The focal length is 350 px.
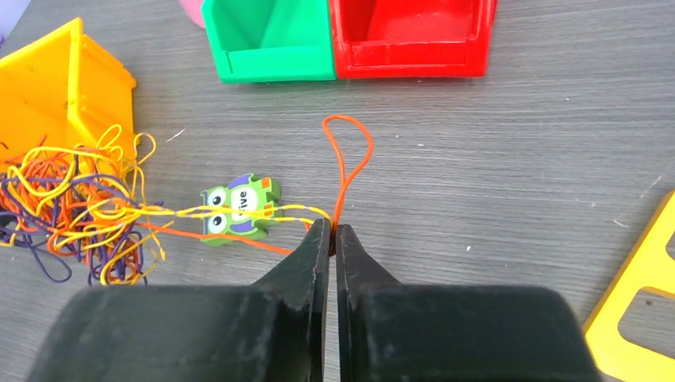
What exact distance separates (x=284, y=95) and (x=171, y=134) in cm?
13.3

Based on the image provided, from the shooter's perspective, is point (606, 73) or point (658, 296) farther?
point (606, 73)

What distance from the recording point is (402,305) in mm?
33

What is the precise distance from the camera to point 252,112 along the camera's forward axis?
348 millimetres

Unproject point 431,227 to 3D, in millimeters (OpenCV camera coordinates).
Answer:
(68, 26, 256)

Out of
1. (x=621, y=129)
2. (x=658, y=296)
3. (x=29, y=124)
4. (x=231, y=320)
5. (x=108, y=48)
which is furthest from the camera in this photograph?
(x=108, y=48)

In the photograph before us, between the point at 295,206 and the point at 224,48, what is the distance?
165 mm

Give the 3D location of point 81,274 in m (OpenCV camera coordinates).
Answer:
(-0.252, 0.081, 0.332)

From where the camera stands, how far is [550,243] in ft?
0.75

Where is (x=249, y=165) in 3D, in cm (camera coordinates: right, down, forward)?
(-8.5, -2.5, 32.4)

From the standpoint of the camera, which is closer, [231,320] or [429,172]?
[231,320]

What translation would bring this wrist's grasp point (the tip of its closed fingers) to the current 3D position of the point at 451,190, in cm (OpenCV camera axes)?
(8.9, -1.8, 11.3)

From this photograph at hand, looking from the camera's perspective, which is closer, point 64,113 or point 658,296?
point 658,296

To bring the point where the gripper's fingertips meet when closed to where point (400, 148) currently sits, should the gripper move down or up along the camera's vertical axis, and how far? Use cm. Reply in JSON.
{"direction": "up", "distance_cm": 5.3}

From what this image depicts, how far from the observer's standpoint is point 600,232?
8.81 inches

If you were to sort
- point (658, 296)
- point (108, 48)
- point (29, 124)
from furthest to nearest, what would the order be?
point (108, 48) > point (29, 124) > point (658, 296)

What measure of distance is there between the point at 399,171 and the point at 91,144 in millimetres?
279

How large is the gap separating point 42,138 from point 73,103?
0.13 meters

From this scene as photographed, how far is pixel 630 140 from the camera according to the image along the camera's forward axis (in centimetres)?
23.9

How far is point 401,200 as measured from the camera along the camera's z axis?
27.0 cm

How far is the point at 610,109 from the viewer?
0.823ft

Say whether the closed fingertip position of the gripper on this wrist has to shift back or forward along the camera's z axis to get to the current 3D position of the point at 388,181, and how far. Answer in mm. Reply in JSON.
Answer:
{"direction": "forward", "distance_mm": 129}

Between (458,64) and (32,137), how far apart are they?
0.45 m

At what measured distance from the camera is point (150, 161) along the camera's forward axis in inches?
14.29

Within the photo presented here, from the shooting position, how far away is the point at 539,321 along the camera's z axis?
1.28 inches

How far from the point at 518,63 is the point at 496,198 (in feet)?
0.40

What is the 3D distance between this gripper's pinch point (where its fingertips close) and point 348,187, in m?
0.14
